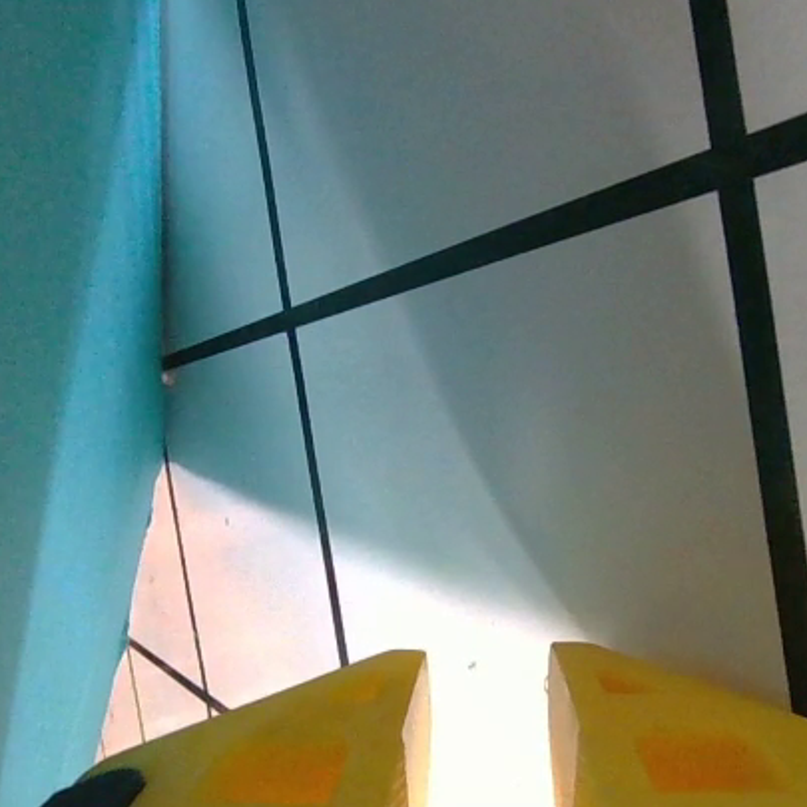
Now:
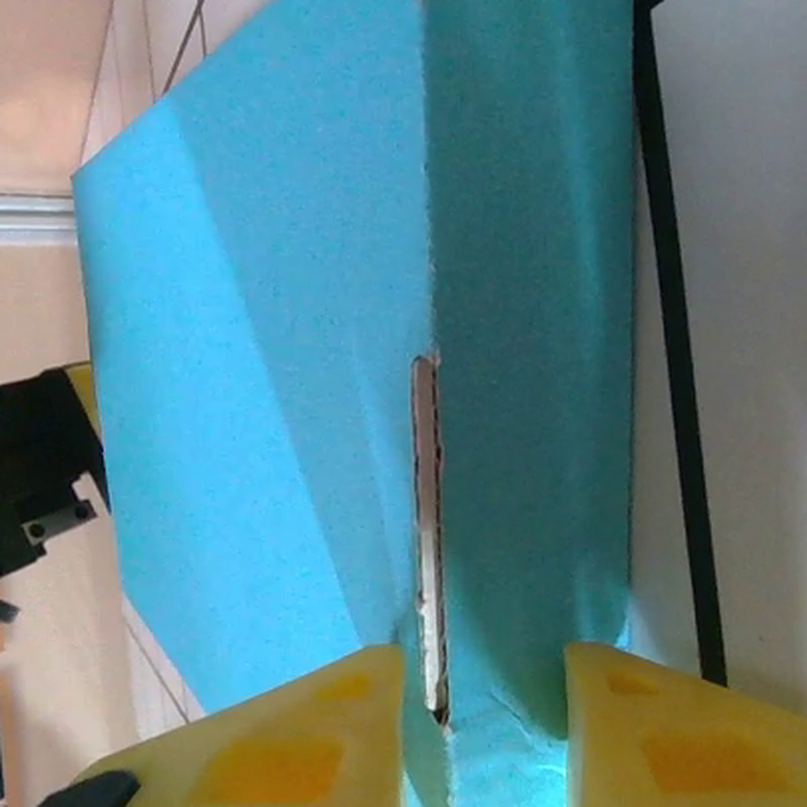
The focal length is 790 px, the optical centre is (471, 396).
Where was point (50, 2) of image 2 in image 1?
out of view
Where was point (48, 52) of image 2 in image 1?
out of view
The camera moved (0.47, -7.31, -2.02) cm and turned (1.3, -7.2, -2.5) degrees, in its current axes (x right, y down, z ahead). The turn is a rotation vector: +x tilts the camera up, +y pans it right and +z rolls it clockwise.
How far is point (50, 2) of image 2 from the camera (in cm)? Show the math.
Same point in image 1: out of view, so can't triangulate
Estimated depth ≈ 42.9 cm
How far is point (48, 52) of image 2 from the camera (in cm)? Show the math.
Same point in image 1: out of view, so can't triangulate
Estimated depth ≈ 48.0 cm
